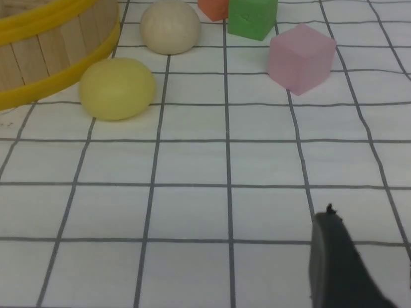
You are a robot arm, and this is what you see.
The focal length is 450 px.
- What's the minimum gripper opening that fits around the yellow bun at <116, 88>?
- Something like 2 inches.
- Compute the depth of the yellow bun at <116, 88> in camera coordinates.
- The depth is 12 inches.
